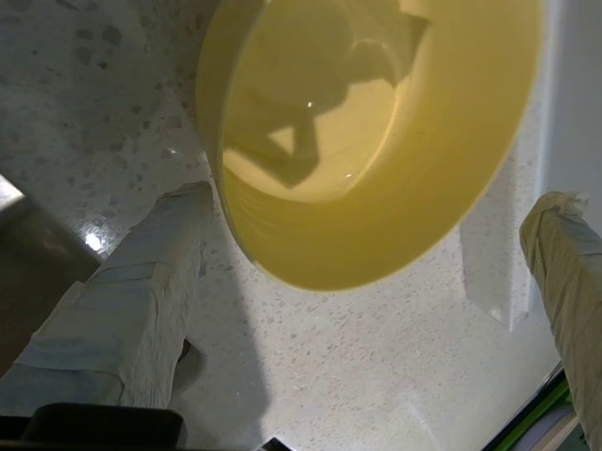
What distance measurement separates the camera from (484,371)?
16.69 inches

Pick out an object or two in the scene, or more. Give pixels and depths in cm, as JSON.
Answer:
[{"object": "speckled counter", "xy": [327, 370], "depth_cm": 27.6}, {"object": "yellow bowl", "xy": [368, 130], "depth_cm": 18.0}]

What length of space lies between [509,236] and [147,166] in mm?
187

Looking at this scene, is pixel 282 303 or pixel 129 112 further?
pixel 282 303

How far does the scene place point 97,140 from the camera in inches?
5.38

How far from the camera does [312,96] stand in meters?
0.162

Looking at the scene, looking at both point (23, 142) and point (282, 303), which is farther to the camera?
point (282, 303)

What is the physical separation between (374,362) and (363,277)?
6.54 inches

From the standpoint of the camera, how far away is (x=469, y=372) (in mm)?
407

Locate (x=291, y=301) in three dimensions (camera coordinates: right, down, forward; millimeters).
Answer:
(-4, 38, 223)

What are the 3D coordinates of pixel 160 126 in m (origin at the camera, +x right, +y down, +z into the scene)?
(-0.044, -0.032, 0.145)

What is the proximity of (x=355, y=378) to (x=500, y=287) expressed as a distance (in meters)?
0.115

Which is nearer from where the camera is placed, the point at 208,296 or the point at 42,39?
the point at 42,39

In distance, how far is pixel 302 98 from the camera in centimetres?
16.1

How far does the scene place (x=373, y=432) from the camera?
360 mm

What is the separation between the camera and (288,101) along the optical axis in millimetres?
159

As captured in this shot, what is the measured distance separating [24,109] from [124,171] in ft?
0.105

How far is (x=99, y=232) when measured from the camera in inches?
5.96
